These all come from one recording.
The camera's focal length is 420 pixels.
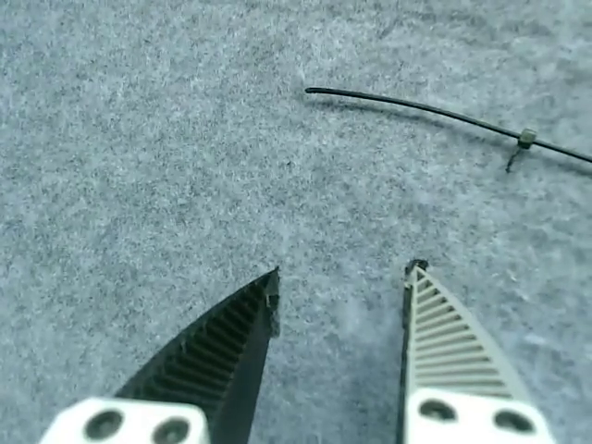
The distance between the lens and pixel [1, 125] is 0.222 m.
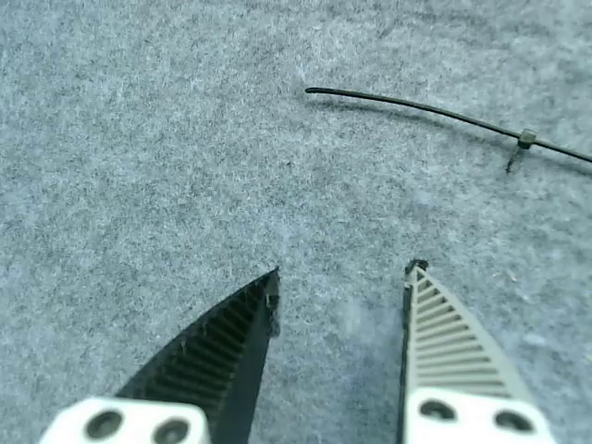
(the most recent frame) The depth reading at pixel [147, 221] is 0.179 m.
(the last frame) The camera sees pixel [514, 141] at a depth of 0.131 m.
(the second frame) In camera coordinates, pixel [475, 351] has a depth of 0.089 m.
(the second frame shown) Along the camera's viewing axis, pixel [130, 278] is 0.177 m out.
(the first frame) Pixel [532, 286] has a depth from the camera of 0.124 m.
